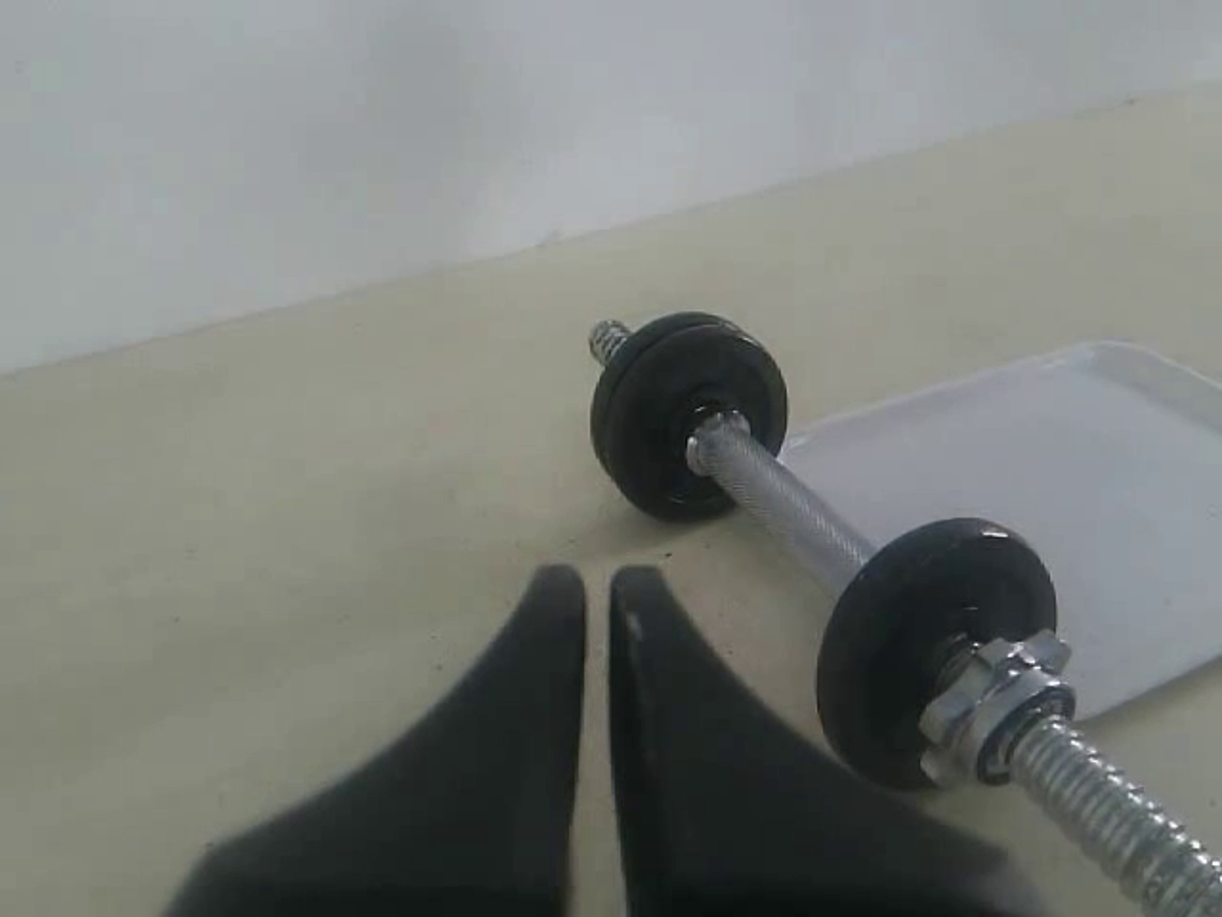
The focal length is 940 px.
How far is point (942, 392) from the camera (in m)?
0.510
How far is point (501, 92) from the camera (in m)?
0.668
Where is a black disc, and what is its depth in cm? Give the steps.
Location: (690, 363)
Edge pixels: (620, 489), (750, 339)
Apparent span = sqrt((750 - 620)**2 + (489 - 339)**2) = 198 px
True span ~ 8.8 cm
Depth = focal length * true span / apparent span = 940 * 8.8 / 198 = 41.8 cm
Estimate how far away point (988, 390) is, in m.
0.510
